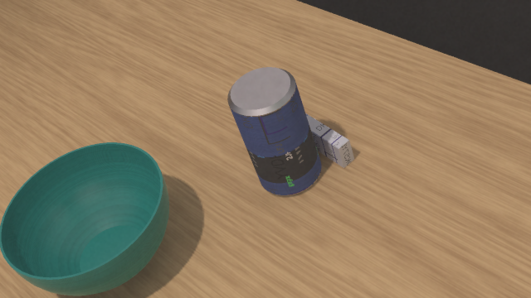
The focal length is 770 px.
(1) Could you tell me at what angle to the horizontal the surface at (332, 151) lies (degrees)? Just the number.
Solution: 90
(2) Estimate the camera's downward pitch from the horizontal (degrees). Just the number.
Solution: 44
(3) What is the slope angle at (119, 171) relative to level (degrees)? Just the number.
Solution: 65
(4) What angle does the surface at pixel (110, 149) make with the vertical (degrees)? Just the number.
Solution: 3
